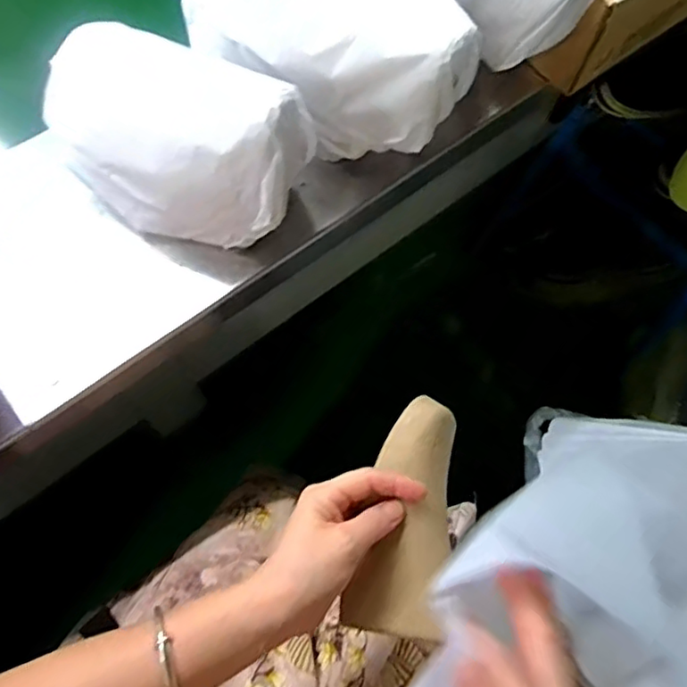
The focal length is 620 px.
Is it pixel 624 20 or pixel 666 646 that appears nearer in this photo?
pixel 624 20

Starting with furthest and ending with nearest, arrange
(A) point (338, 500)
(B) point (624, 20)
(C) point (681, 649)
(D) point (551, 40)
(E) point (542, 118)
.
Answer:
(E) point (542, 118)
(C) point (681, 649)
(B) point (624, 20)
(D) point (551, 40)
(A) point (338, 500)

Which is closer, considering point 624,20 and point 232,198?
point 232,198

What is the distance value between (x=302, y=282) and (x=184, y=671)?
0.726 m

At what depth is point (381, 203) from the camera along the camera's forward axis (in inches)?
21.95

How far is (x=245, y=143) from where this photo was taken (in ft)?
1.367

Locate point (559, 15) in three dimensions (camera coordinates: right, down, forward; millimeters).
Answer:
(152, -231, 438)

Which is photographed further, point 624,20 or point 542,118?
point 542,118

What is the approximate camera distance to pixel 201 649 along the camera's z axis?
37.3 cm

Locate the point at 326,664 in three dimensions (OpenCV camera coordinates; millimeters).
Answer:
(-15, 282, 548)

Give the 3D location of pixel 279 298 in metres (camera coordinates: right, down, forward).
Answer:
(-0.105, -0.074, 1.021)

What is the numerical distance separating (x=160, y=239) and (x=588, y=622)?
2.180ft

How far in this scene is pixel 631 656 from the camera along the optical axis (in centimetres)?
73.4

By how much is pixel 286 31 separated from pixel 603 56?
30.3 cm

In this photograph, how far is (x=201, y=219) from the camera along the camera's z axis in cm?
48.0

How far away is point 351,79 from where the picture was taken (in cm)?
44.9

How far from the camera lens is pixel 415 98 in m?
0.434

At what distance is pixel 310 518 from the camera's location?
40.6 cm

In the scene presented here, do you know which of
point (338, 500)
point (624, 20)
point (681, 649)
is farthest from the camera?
point (681, 649)

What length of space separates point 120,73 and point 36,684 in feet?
1.419

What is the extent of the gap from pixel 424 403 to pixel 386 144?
7.96 inches

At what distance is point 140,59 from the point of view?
49.9 centimetres

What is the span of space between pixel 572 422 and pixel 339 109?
47.0 centimetres
